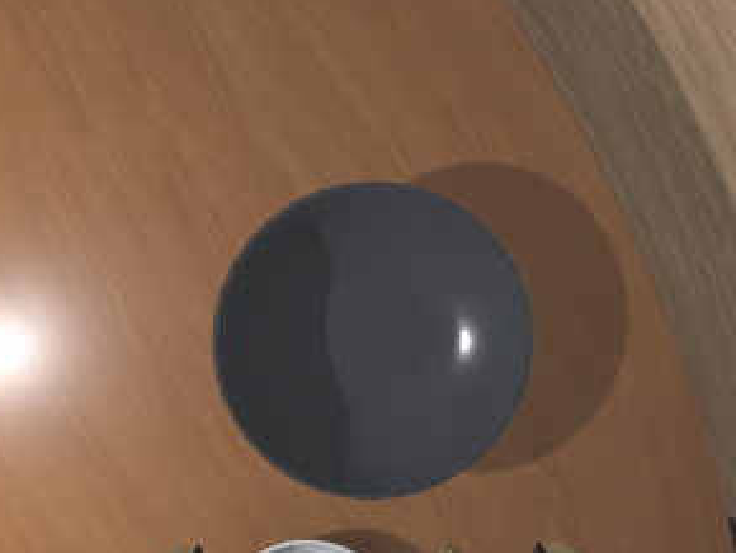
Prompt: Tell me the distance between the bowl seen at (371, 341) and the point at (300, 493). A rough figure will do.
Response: 12 centimeters

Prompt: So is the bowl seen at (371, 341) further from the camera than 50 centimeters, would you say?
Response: no

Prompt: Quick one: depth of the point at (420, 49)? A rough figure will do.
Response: 36 centimeters

